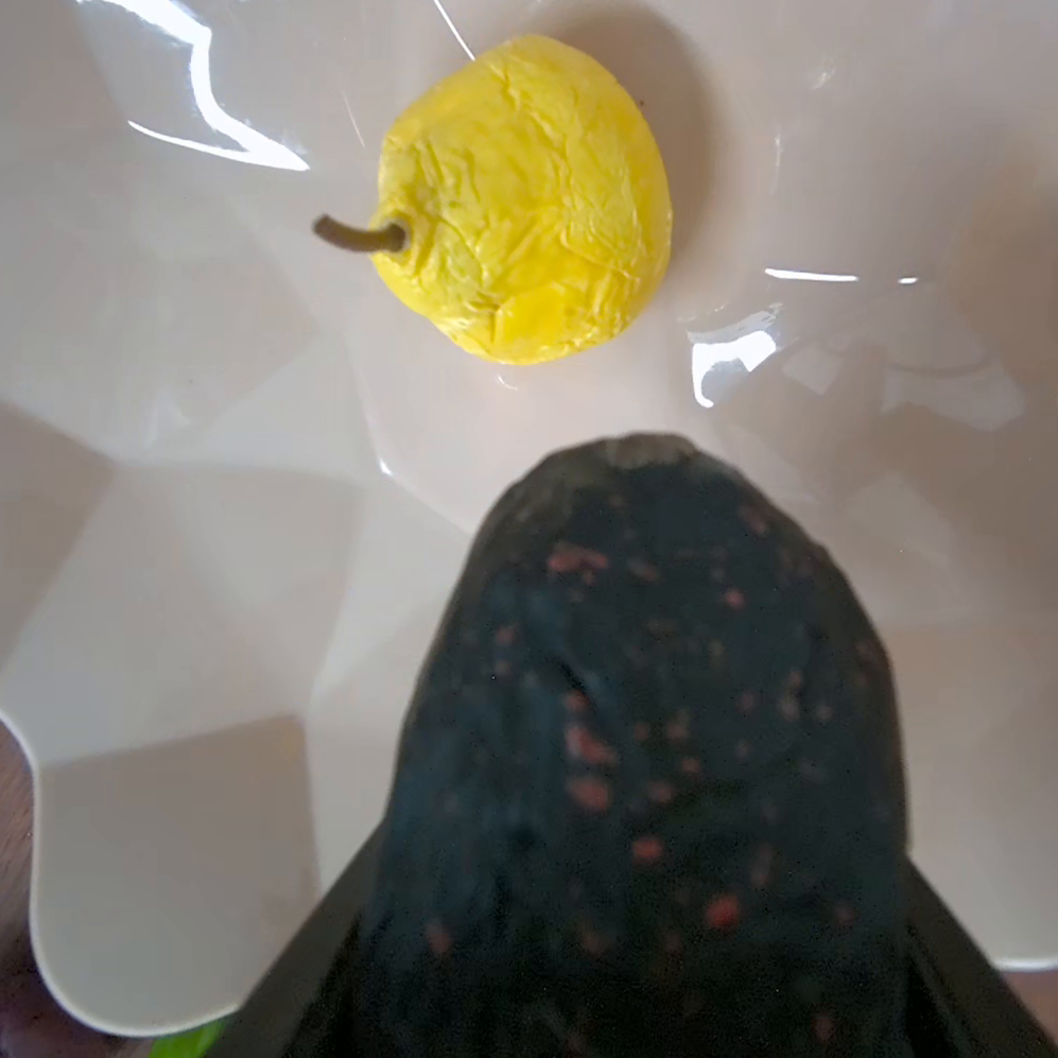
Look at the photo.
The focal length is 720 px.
I'm curious, is the yellow fruit near column 521, row 177 narrower than 11 centimetres? (Y/N)
Y

In this wrist-camera image, is the peach scalloped bowl near column 125, row 469 farther from the camera than the yellow fruit near column 521, row 177 or closer to it?
farther

Keeping the peach scalloped bowl near column 125, row 469 where it is, which way must the yellow fruit near column 521, row 177 be moved to reach it, right or left?
left

Which direction on screen, down or up, brings the peach scalloped bowl near column 125, row 469 to the yellow fruit near column 521, row 177?
up

